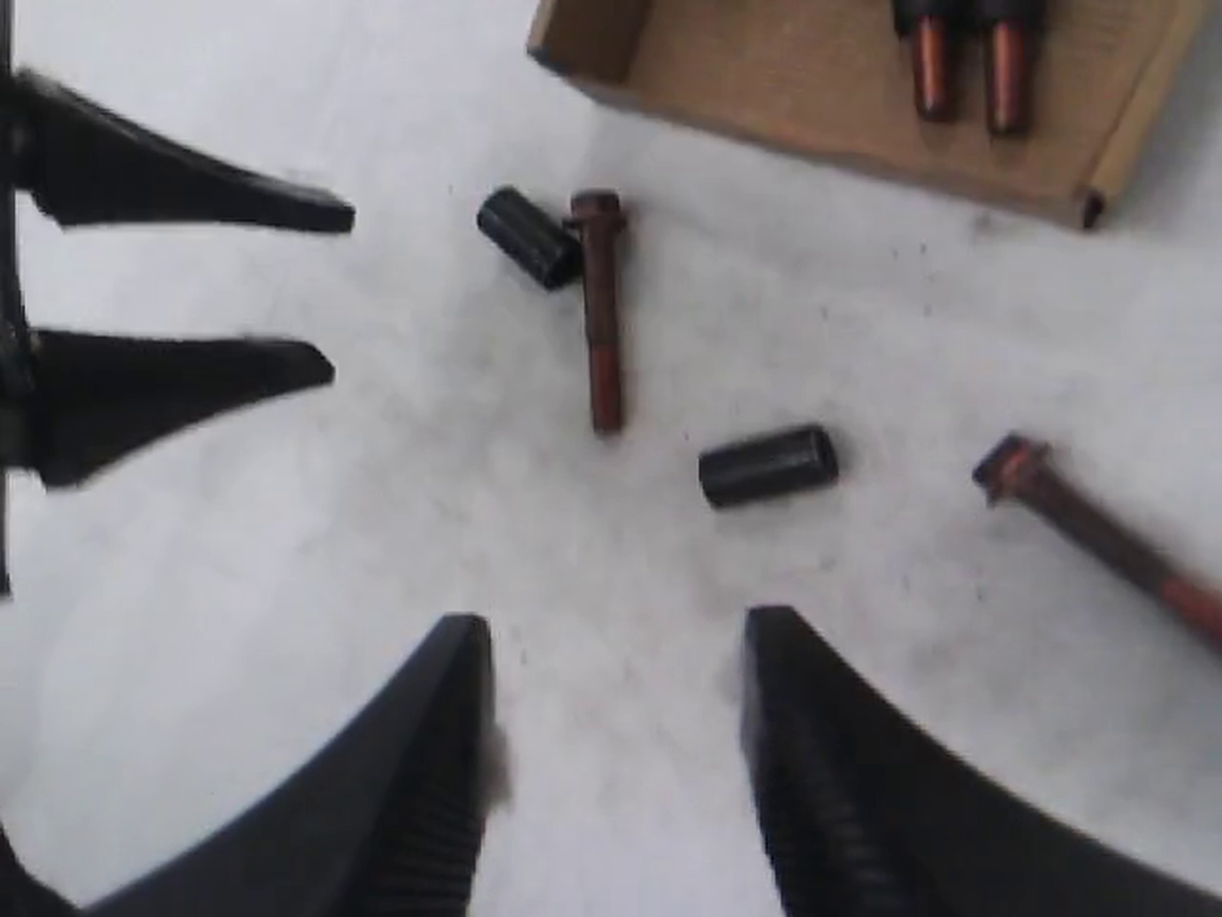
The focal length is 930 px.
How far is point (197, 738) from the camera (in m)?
0.359
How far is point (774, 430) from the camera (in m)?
0.264
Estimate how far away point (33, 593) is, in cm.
40.8
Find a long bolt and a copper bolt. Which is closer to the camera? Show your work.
Long bolt: pixel (1016, 472), depth ≈ 22.0 cm
Copper bolt: pixel (596, 218), depth ≈ 27.7 cm
Compare the depths: 22.0 < 27.7
Closer: long bolt
